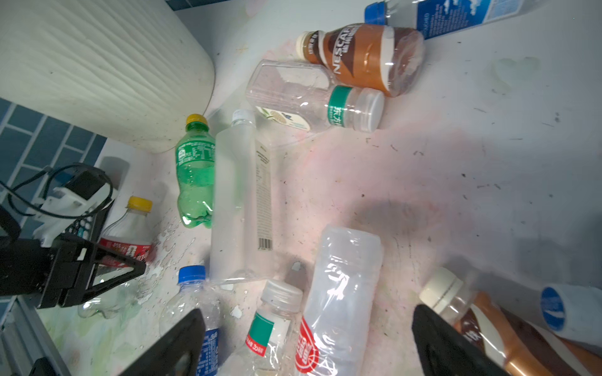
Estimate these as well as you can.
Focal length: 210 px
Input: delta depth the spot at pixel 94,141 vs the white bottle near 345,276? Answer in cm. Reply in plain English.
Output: The depth of the spot at pixel 94,141 exceeds that of the white bottle near 345,276 by 36.1 cm.
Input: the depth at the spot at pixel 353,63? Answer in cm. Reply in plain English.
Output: The spot at pixel 353,63 appears at a camera distance of 22.2 cm.
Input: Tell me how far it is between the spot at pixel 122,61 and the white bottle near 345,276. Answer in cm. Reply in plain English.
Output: The straight-line distance between the spot at pixel 122,61 and the white bottle near 345,276 is 35.8 cm.
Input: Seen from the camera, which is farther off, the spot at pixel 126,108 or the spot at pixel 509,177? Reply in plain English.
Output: In this photo, of the spot at pixel 126,108 and the spot at pixel 509,177, the more distant one is the spot at pixel 126,108.
